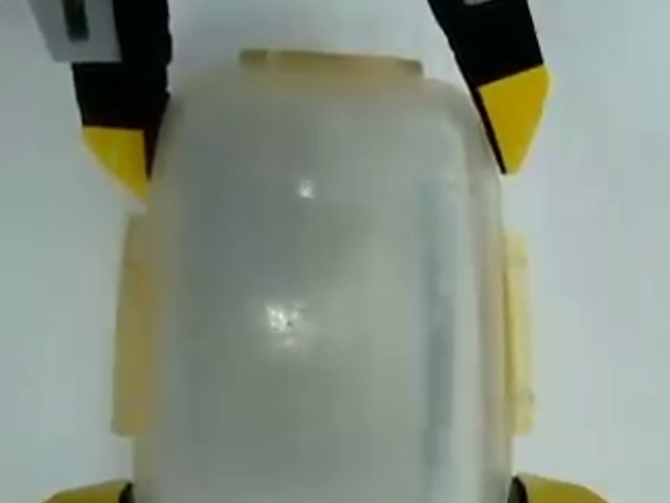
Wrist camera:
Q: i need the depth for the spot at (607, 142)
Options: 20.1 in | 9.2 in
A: 9.2 in
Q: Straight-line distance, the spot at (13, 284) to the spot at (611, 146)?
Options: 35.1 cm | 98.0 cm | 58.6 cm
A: 35.1 cm
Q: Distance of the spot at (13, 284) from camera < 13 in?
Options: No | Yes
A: Yes
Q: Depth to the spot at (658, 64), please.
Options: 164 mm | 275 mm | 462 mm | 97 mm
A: 275 mm
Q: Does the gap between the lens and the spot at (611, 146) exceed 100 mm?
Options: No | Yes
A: Yes
